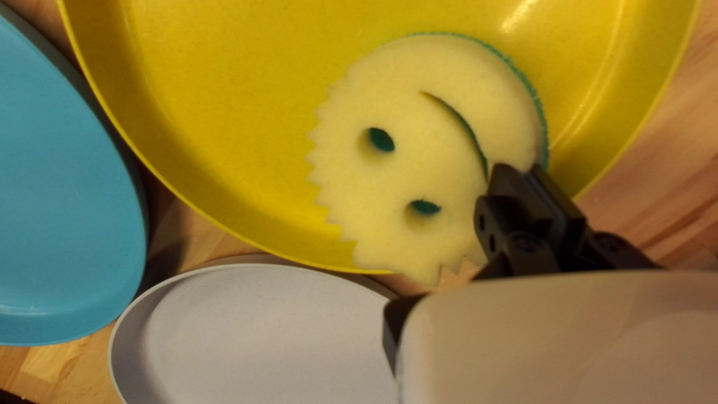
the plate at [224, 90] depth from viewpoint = 19.7 cm.
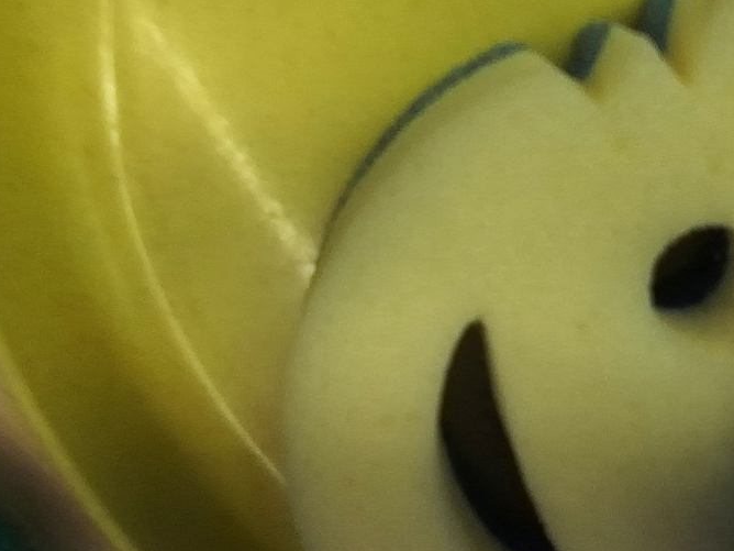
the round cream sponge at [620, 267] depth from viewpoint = 14.8 cm.
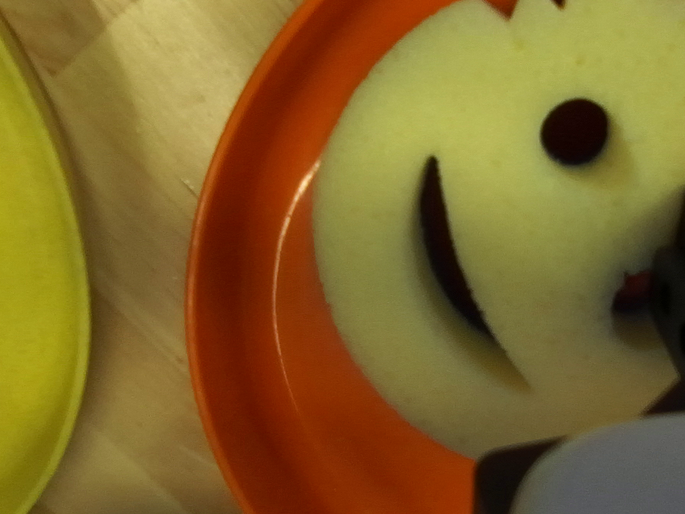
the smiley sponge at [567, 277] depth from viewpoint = 15.7 cm.
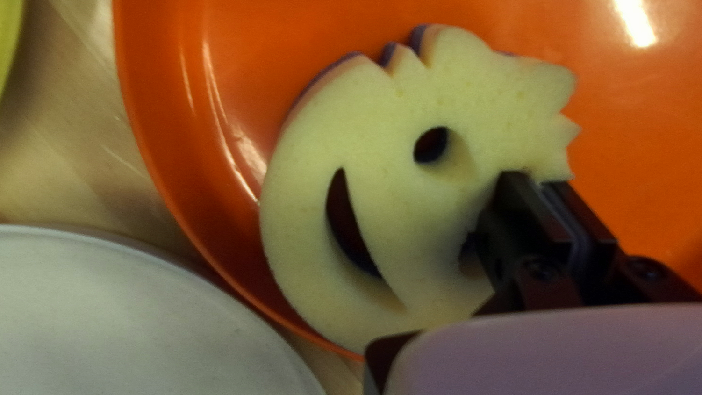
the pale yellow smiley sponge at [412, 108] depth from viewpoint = 14.6 cm.
